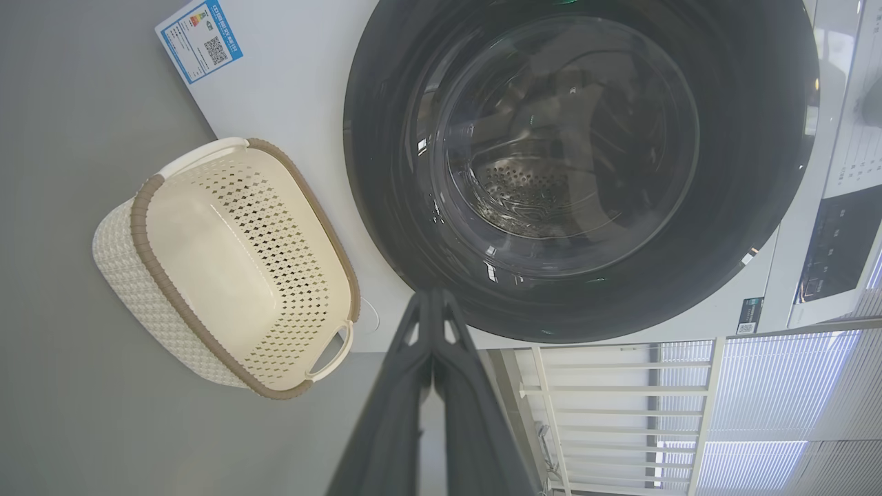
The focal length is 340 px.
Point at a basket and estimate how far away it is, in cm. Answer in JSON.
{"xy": [222, 262], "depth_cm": 46.4}
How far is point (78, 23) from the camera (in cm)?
33.4
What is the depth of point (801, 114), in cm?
26.3
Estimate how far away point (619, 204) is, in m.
0.390
